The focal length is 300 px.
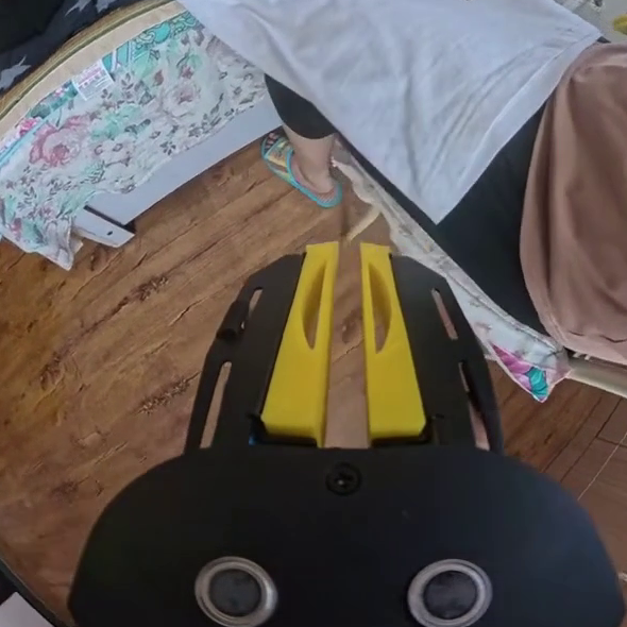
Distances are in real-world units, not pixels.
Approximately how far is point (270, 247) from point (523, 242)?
0.663 meters

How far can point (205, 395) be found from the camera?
7.7 centimetres

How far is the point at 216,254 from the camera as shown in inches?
30.42

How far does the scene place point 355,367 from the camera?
787 mm

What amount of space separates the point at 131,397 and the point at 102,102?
731 millimetres

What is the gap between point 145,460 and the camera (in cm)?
77.4

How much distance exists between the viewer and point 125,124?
36.4 cm

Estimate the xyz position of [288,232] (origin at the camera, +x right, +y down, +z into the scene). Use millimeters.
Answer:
(-69, -213, 780)

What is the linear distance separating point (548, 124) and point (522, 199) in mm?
64

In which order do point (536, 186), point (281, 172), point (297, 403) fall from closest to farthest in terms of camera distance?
1. point (297, 403)
2. point (536, 186)
3. point (281, 172)

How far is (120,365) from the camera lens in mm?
767

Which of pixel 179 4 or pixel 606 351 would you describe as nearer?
pixel 606 351

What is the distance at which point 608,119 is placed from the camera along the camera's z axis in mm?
109

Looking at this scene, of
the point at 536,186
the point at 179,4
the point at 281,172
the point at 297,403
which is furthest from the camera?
the point at 281,172

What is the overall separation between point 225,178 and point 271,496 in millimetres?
857

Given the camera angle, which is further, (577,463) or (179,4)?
(577,463)

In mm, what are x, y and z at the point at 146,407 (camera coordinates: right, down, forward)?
(-463, 277, 772)

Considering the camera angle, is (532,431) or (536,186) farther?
(532,431)

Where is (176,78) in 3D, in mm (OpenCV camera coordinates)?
(-223, -334, 336)

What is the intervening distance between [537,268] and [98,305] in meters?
0.978

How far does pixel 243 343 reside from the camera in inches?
3.35

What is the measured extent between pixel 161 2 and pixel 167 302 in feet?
2.216

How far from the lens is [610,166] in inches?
4.62
